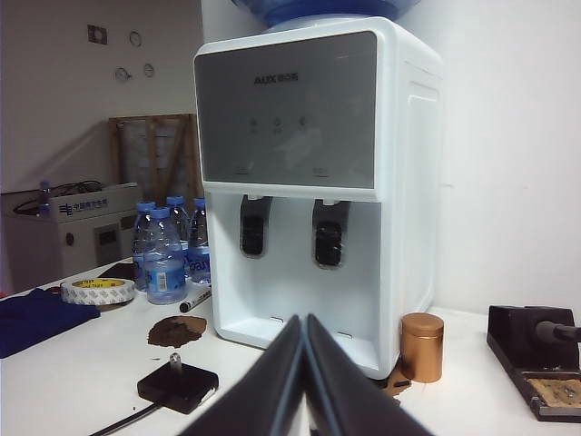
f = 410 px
Input: Tell me how far into the scene the spot at pixel (x=93, y=52) sits, measured from the camera.
Output: around 224.4 cm
Input: Tell me how far into the scene the spot at pixel (x=195, y=376) sits, measured from the camera.
Output: around 44.9 cm
Input: Tell me how far into the scene the spot at pixel (x=10, y=103) sits, measured from the camera.
Output: around 192.1 cm
Input: Tell me how far into the scene the spot at pixel (x=154, y=375) sits, measured from the camera.
Output: around 45.3 cm
Input: Tell me how far into the scene the spot at pixel (x=510, y=316) sits, measured from the camera.
Output: around 47.3 cm
Input: Tell me how far into the scene the spot at pixel (x=82, y=195) sits, measured from the camera.
Output: around 177.8 cm
Input: Not the pixel distance, the real one: how far is the spot at pixel (x=82, y=195) from the spot at pixel (x=10, y=103)?
Output: around 61.7 cm
Input: What's the z-distance of the spot at pixel (x=200, y=101) from the camera?
Output: around 49.6 cm
